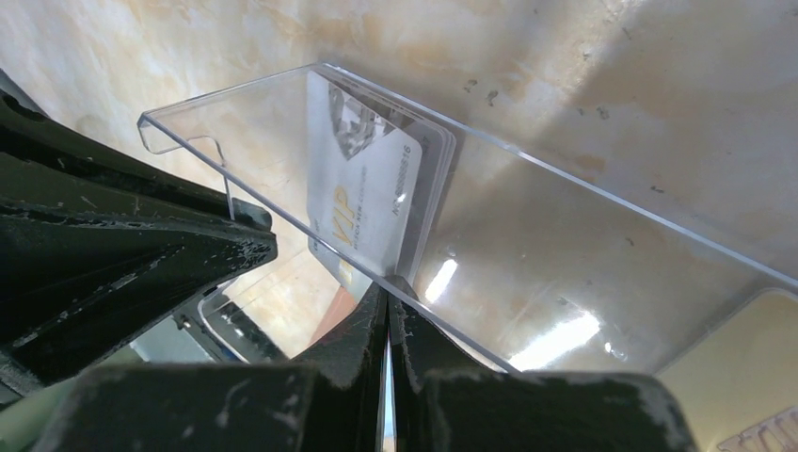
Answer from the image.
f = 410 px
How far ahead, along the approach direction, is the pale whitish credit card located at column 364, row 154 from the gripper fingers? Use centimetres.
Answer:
2.3
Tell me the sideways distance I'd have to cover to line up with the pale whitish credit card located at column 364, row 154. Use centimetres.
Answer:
0.7 to the left
